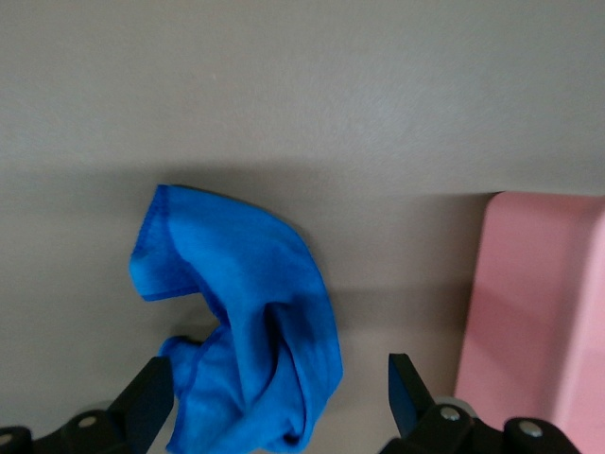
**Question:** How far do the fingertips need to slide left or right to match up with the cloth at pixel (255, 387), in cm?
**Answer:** left 1.7 cm

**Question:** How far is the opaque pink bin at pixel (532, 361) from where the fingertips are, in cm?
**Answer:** 11.2 cm

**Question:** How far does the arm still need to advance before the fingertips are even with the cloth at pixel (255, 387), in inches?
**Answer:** 1.8 in

